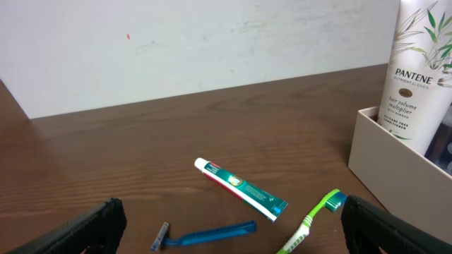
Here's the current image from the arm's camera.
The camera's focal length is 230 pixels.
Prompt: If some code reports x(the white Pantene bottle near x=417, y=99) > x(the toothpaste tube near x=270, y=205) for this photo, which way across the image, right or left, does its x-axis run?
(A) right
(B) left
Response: (A)

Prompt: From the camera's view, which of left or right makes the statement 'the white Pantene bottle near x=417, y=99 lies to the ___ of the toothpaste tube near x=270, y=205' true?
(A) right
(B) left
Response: (A)

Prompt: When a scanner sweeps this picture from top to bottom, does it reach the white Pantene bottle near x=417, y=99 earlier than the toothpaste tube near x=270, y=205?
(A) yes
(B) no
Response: (A)

